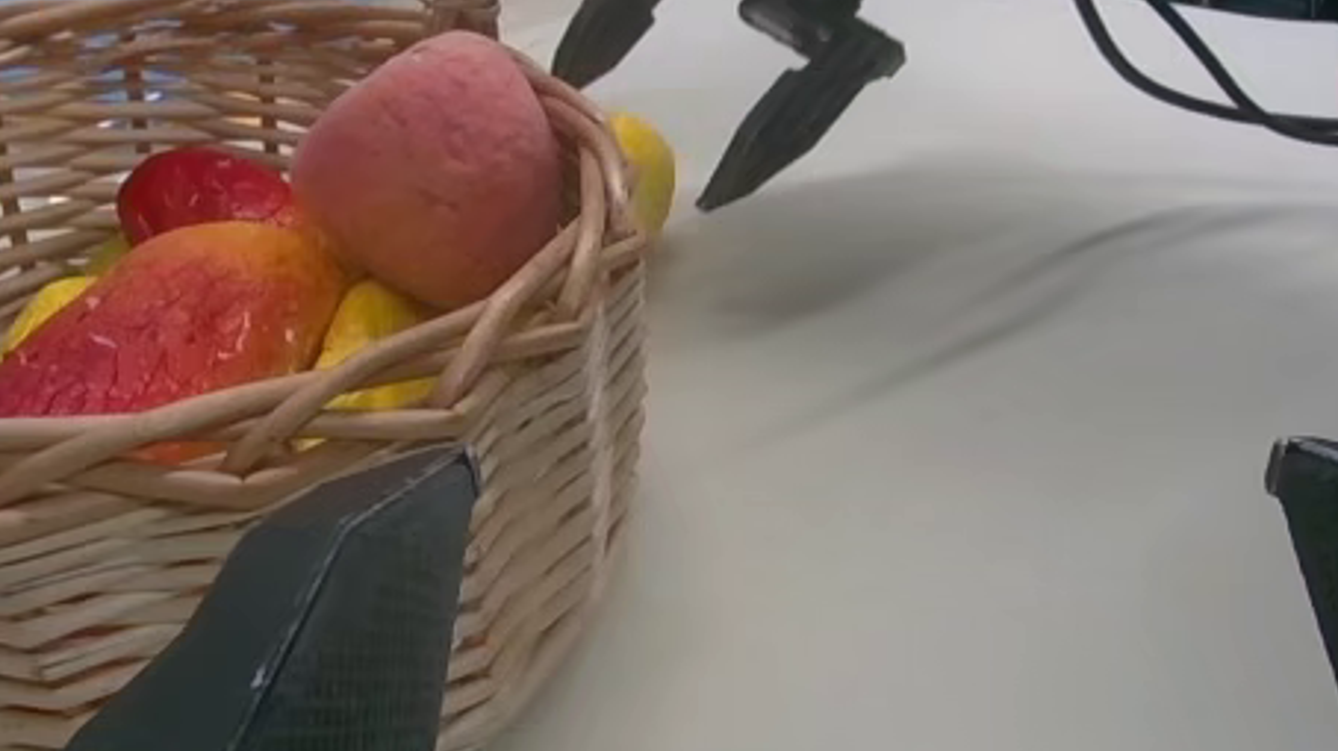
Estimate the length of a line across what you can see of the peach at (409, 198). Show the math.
True span ≈ 5.6 cm
Edge pixels: (341, 256), (535, 92)
Span in pixels = sqrt((535 - 341)^2 + (256 - 92)^2) = 254 px
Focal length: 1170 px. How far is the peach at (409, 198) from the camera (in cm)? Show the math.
Depth = focal length * true span / span in pixels = 1170 * 5.6 / 254 = 25.8 cm
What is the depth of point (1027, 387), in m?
0.360
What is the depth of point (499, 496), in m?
0.196
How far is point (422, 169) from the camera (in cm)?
24.5
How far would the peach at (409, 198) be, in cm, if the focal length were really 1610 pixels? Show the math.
Depth = focal length * true span / span in pixels = 1610 * 5.6 / 254 = 35.5 cm
